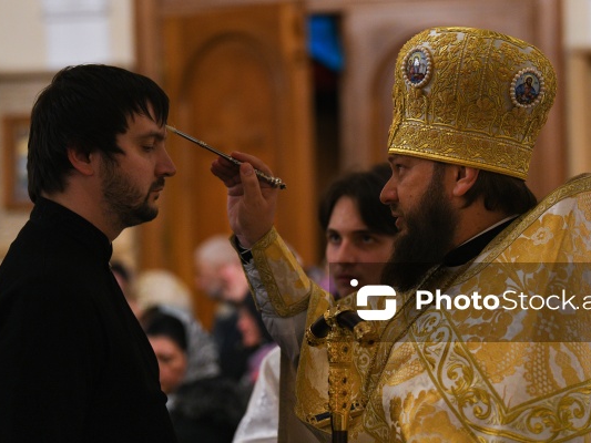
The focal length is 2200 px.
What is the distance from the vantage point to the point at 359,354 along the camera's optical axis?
5.85 m

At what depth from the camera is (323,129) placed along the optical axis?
2340 centimetres

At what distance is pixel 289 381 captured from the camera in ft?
20.7

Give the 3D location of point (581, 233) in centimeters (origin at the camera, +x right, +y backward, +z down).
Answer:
(66, -509, 3)

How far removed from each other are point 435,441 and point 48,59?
11.6 metres

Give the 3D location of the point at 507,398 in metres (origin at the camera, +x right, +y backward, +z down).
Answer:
(0.47, -4.88, 0.39)

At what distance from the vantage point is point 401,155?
18.2ft

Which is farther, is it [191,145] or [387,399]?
[191,145]

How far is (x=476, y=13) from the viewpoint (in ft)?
53.3

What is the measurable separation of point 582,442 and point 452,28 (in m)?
1.23

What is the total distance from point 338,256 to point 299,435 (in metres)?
0.73

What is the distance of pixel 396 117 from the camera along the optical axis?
5729 millimetres

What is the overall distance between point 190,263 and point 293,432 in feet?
32.6

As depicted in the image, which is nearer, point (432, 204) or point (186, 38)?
point (432, 204)

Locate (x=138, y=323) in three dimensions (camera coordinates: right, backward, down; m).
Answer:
(-0.37, -5.21, 0.24)

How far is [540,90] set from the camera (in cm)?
544

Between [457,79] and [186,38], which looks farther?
[186,38]

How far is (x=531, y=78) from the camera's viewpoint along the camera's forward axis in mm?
5415

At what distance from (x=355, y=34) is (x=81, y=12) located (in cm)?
218

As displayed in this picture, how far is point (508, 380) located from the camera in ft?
16.1

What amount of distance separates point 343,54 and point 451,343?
11913mm
